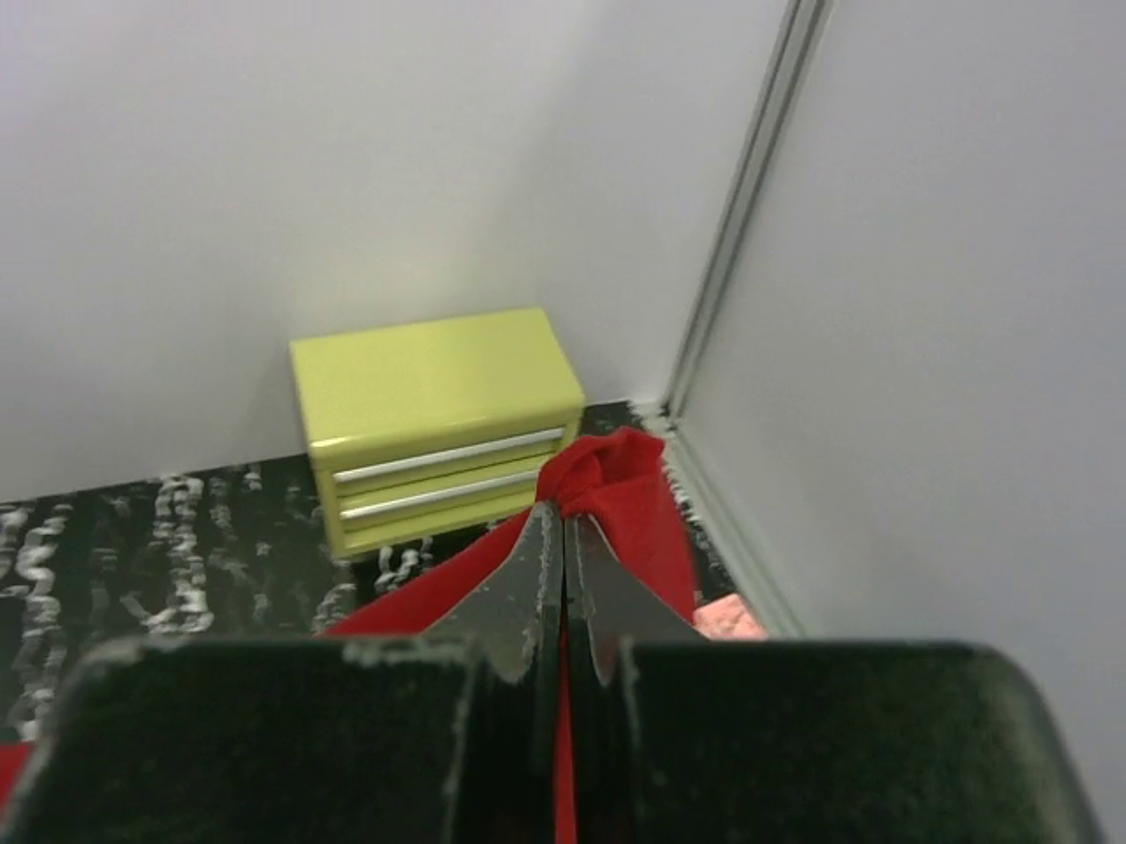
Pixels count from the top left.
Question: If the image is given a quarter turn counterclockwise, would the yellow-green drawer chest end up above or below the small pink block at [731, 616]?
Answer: below

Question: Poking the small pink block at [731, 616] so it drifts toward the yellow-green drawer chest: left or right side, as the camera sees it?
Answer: right

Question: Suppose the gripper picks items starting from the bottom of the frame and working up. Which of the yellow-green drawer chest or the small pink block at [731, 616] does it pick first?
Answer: the small pink block

